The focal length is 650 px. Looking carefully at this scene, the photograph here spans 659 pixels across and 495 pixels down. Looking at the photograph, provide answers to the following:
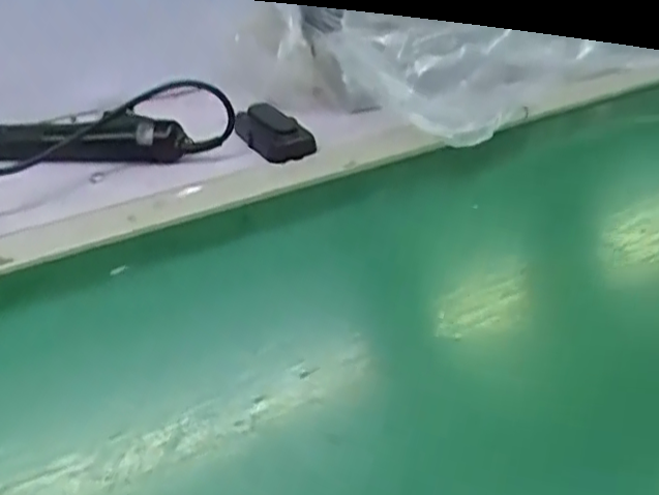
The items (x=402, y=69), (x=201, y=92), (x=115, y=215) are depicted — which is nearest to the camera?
(x=115, y=215)

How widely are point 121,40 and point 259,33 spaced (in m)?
0.27

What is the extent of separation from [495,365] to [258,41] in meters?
0.59

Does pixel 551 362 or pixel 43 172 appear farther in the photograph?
pixel 551 362

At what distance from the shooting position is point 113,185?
60.6 cm

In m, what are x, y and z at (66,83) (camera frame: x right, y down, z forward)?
(-0.412, -0.257, 1.027)

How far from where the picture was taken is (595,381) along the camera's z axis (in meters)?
1.04

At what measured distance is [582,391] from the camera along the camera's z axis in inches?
41.21

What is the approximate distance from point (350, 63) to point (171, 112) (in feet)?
0.62

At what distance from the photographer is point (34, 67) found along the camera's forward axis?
3.438 feet

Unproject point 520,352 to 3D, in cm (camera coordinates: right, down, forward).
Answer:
(28.9, 15.8, 98.1)

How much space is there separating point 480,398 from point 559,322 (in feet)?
0.68

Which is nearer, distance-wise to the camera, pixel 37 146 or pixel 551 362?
pixel 37 146

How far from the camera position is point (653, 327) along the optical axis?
982mm

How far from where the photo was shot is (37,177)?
61.8 cm

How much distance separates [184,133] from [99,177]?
0.09m

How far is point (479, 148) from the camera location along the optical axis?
575 mm

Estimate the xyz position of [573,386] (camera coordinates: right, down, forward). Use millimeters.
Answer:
(391, 223, 1042)

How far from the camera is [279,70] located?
75.9 centimetres

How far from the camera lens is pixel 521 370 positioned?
1.01 m

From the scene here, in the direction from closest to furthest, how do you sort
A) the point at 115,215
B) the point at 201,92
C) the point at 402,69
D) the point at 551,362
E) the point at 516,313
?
the point at 115,215
the point at 201,92
the point at 402,69
the point at 516,313
the point at 551,362

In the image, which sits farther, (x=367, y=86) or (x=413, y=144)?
(x=367, y=86)
